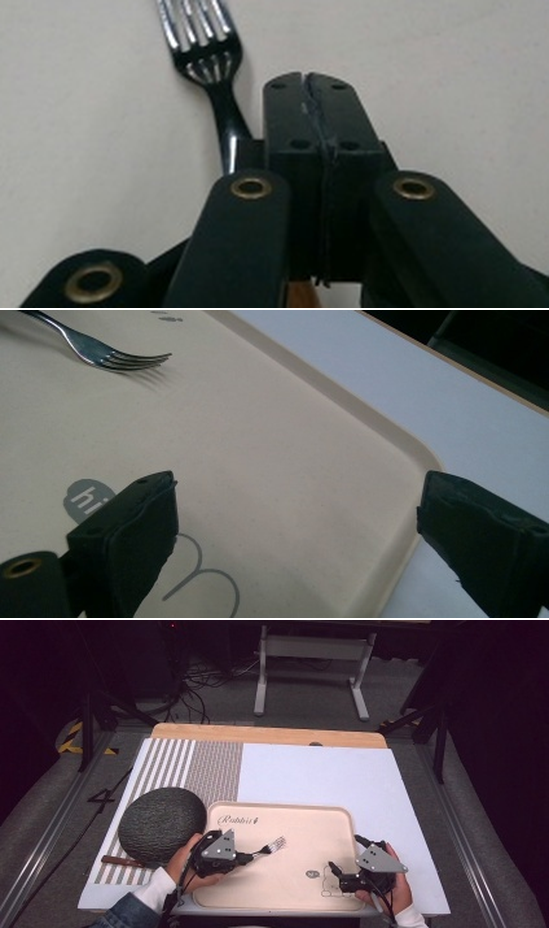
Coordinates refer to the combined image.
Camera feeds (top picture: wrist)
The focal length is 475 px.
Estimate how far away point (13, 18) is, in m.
0.176
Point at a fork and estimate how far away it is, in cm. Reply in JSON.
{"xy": [200, 25], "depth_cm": 16.7}
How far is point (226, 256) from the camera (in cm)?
6.2
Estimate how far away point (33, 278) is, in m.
0.128
